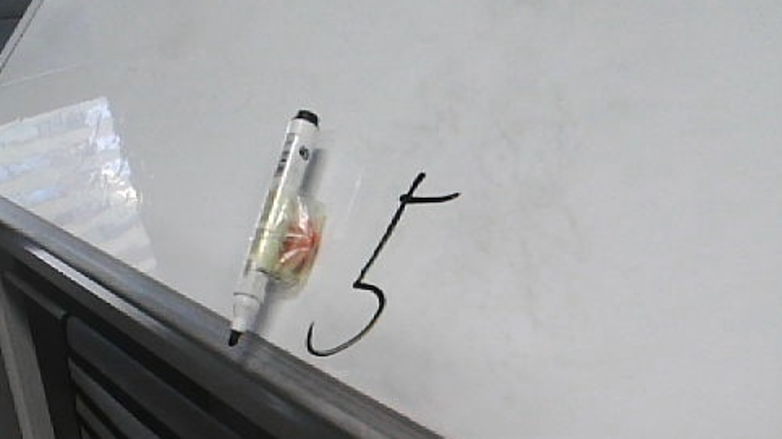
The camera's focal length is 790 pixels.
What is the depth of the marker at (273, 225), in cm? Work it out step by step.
Real size ≈ 12.7 cm
Endpoints: (235, 344), (310, 113)
Size in pixels = √((310 − 235)² + (344 − 113)²) = 243 px
Distance from the camera = focal length × real size ÷ size in pixels = 790 × 12.7 ÷ 243 = 41.3 cm
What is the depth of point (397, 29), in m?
0.429
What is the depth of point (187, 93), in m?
0.552
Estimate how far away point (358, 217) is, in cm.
39.2
